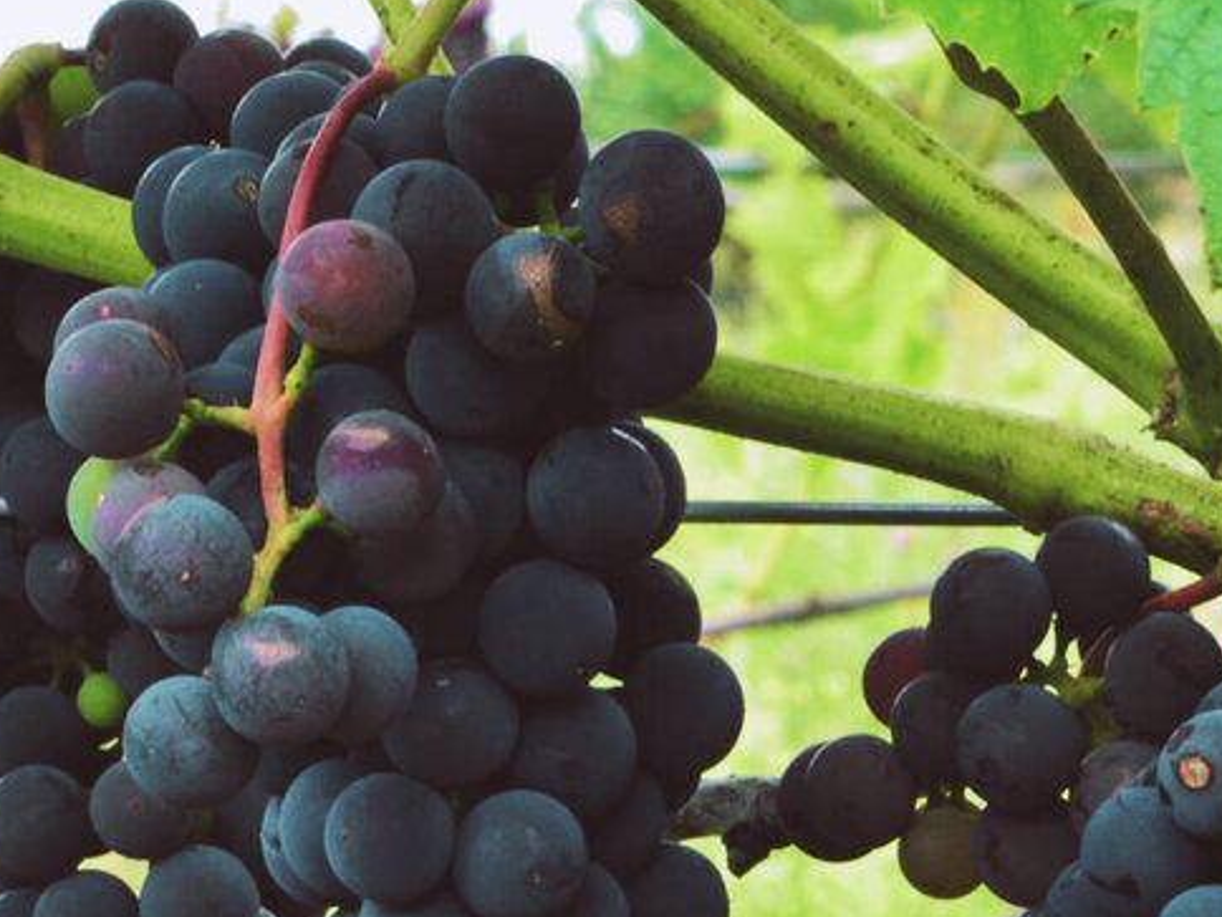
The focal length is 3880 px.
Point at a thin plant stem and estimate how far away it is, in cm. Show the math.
Pixel: (276, 332)
Edges: (251, 592), (342, 89)
Apparent span = √((342 − 251)² + (592 − 89)²) = 511 px
Real span ≈ 5.6 cm
Depth = focal length × real span ÷ apparent span = 3880 × 5.6 ÷ 511 = 42.5 cm
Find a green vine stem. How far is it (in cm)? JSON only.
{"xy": [1018, 473], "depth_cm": 48.0}
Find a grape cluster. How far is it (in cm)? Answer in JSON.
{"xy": [344, 713], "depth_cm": 42.1}
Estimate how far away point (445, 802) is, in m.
0.44
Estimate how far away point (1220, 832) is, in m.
0.44
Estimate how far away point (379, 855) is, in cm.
43.7
